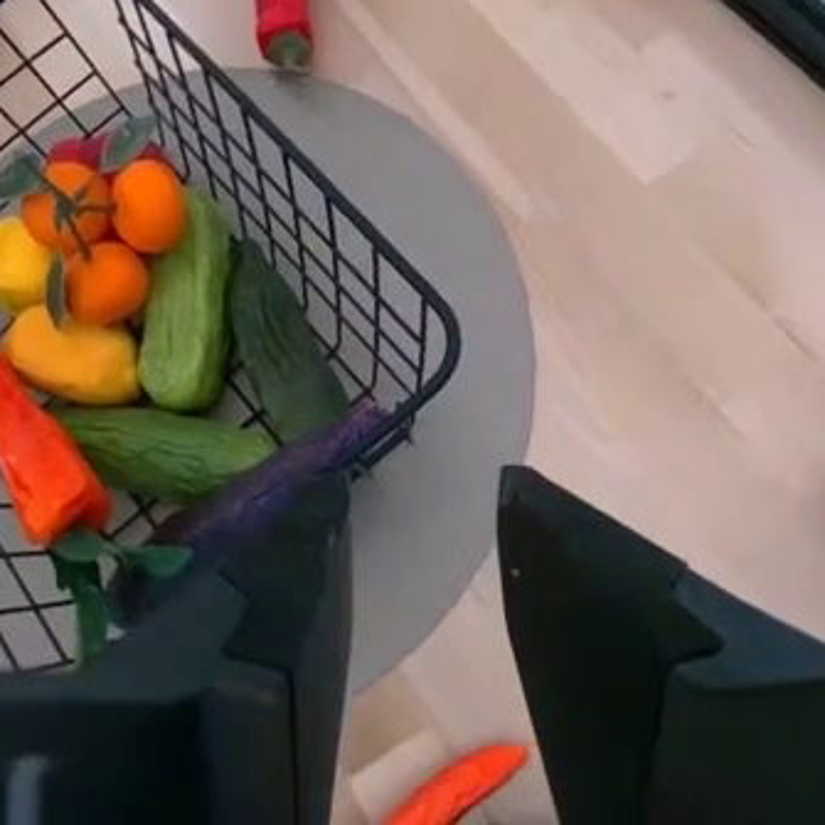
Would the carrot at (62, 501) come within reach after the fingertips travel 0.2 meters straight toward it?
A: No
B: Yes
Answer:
A
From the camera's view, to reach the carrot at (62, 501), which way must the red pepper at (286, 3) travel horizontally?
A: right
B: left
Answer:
B
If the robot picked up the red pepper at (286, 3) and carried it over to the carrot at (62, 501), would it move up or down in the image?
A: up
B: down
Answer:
B
